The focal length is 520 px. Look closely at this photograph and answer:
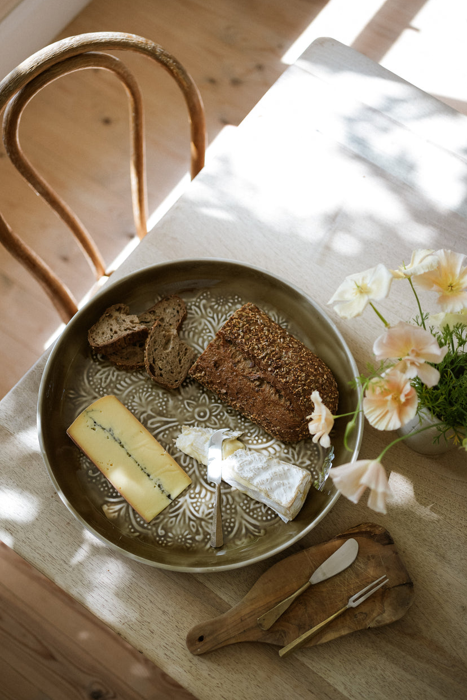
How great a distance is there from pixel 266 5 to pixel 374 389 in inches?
91.7

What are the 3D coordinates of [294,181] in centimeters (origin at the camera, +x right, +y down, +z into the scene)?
(12, -32, 100)

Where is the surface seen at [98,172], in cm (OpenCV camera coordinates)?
(-53, -69, 204)

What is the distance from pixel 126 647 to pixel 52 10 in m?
2.31

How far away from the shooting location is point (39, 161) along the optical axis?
202 centimetres

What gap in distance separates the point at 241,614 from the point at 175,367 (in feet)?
1.25

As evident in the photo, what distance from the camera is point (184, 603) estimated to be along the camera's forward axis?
768 mm

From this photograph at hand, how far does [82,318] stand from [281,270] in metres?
0.36

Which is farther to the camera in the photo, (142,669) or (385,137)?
(142,669)

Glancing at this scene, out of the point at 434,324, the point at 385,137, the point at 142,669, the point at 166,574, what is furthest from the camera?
the point at 142,669

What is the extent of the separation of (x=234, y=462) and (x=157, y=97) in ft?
6.00

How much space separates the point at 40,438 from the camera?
80 centimetres

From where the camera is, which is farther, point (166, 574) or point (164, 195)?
point (164, 195)

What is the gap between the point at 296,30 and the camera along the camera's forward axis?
223cm

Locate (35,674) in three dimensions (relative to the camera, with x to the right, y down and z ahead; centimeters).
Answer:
(-53, 87, 141)

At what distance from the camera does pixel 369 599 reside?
755 millimetres

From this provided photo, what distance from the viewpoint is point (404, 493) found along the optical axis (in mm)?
822

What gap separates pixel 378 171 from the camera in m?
1.01

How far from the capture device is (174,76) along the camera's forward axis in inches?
40.6

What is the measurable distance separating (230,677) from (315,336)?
0.53 meters

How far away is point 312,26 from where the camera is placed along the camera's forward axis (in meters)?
2.23

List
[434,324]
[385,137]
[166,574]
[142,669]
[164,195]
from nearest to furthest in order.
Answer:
1. [434,324]
2. [166,574]
3. [385,137]
4. [142,669]
5. [164,195]

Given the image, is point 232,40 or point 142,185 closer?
point 142,185
